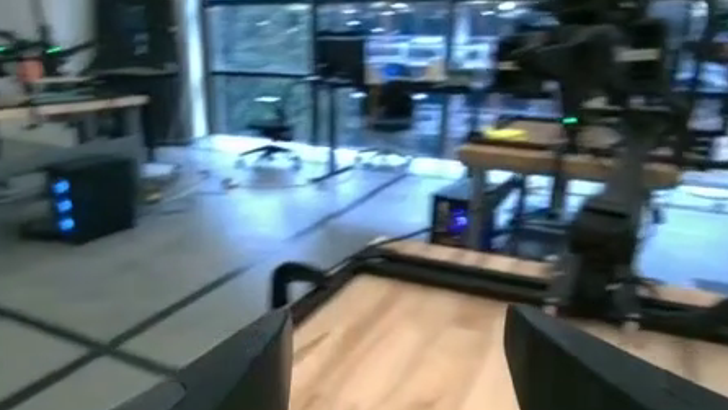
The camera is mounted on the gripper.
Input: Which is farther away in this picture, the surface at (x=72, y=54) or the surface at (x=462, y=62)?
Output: surface at (x=462, y=62)
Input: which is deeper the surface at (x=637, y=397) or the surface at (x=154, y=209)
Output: surface at (x=154, y=209)
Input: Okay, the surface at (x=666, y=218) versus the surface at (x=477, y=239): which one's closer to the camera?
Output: surface at (x=477, y=239)
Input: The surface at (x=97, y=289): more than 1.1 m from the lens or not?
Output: yes
